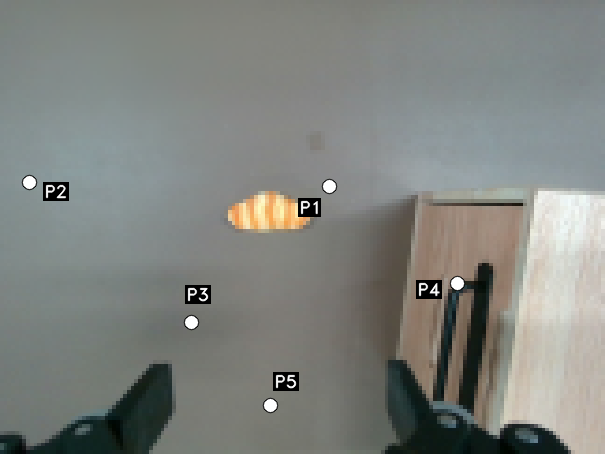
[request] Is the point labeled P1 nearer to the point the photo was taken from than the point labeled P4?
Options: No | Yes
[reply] No
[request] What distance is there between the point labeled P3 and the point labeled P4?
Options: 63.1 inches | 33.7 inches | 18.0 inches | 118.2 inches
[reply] 18.0 inches
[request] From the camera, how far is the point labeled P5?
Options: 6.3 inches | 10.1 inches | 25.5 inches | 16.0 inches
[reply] 25.5 inches
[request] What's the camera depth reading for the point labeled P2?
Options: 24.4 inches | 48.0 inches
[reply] 24.4 inches
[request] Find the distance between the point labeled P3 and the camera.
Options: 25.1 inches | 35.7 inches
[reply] 25.1 inches
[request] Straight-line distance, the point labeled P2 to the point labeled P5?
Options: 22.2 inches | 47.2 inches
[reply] 22.2 inches
